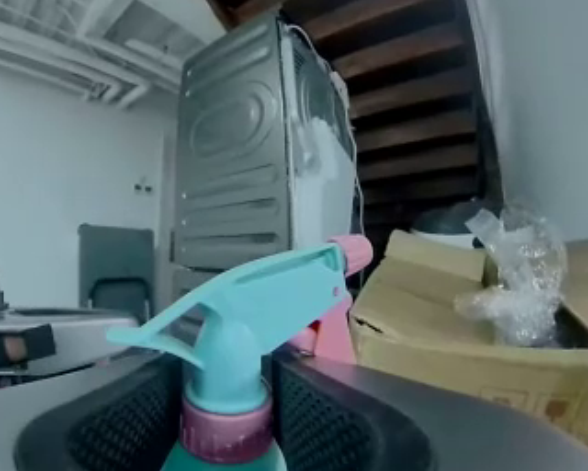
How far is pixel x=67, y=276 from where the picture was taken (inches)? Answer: 61.4in
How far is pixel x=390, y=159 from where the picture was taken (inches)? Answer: 79.9in
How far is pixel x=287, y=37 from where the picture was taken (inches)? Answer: 29.7in
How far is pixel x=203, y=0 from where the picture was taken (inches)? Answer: 46.7in
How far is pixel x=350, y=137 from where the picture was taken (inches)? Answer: 41.6in
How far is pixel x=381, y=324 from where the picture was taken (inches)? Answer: 13.8in
